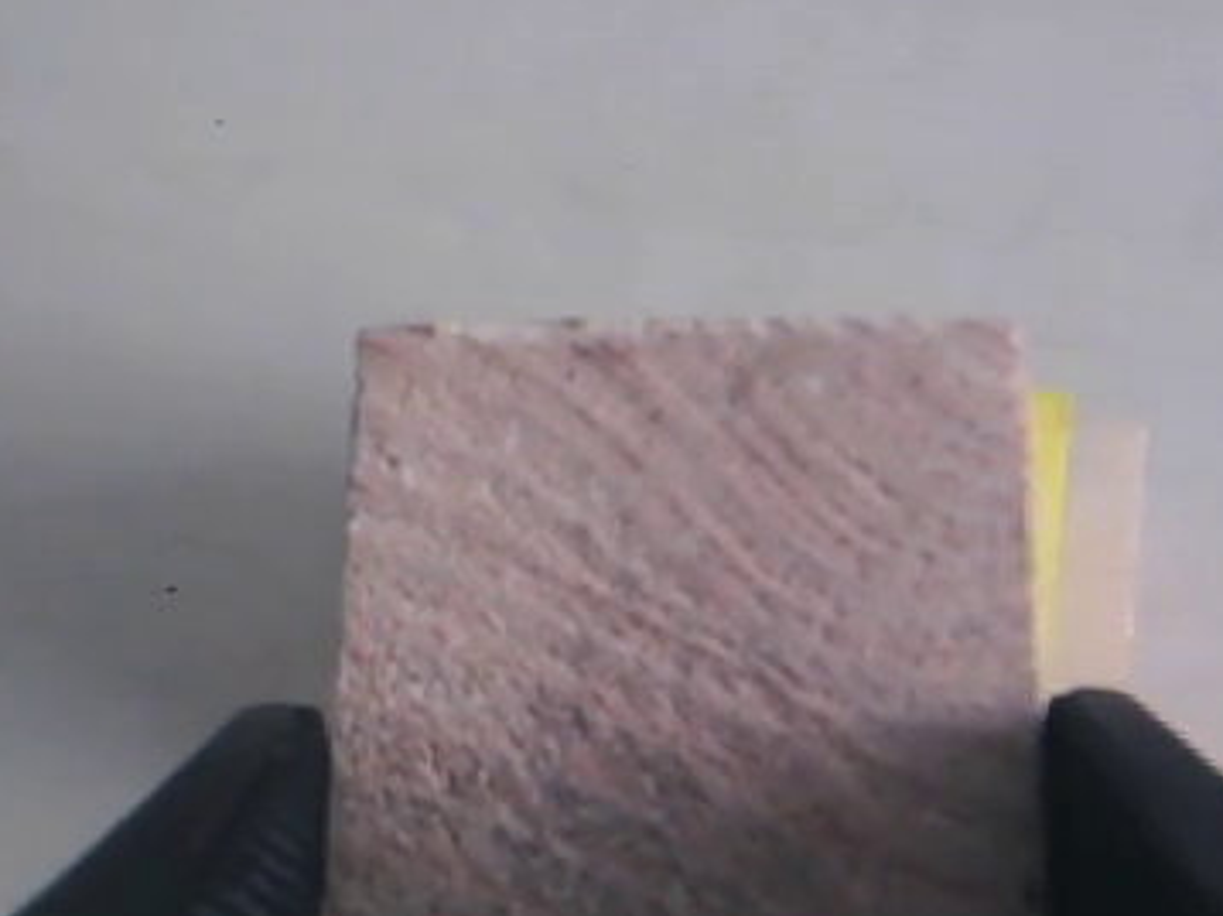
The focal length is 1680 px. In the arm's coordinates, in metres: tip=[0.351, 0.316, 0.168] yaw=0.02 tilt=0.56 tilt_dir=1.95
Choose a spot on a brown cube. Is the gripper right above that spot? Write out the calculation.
Brown cube: pixel (681, 719)
Spot straight below the gripper: (686, 827)
Offset right in the picture ~ 0.000 m
Offset up in the picture ~ 0.007 m
Picture right, in the arm's axes = (cos(yaw), sin(yaw)) = (cos(0.02), sin(0.02)) = (1.000, 0.020)
Picture up, in the arm's axes = (-sin(yaw), cos(yaw)) = (-0.020, 1.000)
Move = offset right * picture right + offset up * picture up = 0.000 * (1.000, 0.020) + 0.007 * (-0.020, 1.000) = (0.000, 0.007) m
Goal = tip + move = (0.351, 0.316) + (0.000, 0.007) = (0.351, 0.323) m
Distance to move = sqrt(0.000**2 + 0.007**2) = 0.007 m
Lined up (within 0.02 m)? 0.007 < 0.02, so yes
